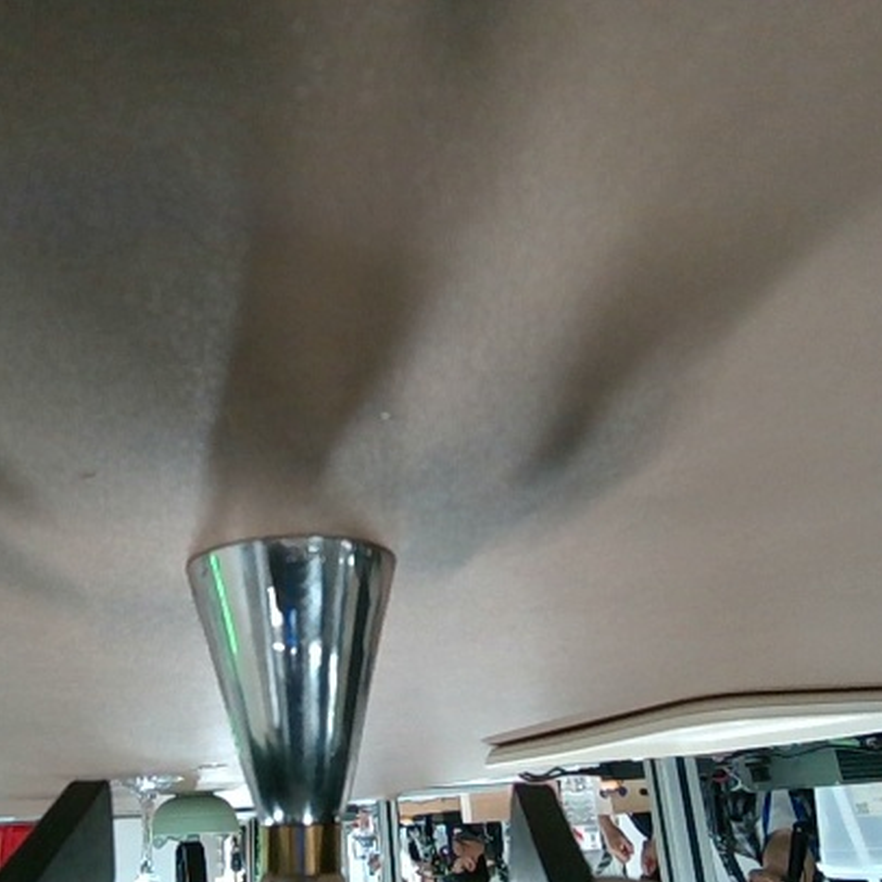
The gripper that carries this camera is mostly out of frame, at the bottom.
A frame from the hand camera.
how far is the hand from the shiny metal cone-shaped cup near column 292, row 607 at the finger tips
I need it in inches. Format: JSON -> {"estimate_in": 2.0}
